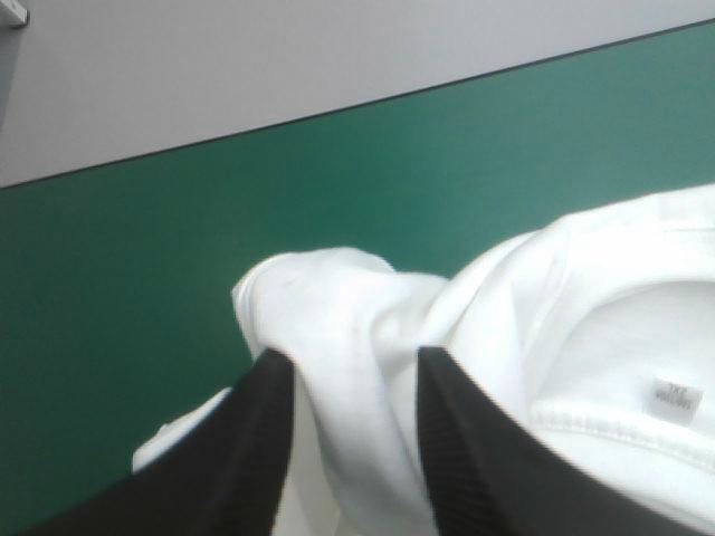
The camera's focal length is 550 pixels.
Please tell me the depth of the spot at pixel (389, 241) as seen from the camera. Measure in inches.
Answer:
9.6 inches
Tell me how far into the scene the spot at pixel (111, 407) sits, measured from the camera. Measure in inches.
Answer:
9.7 inches
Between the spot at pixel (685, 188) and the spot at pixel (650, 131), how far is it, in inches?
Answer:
1.1 inches
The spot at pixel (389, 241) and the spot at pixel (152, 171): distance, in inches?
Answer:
5.3 inches
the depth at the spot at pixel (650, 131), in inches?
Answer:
9.2 inches
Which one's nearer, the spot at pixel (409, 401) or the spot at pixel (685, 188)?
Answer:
The spot at pixel (409, 401)
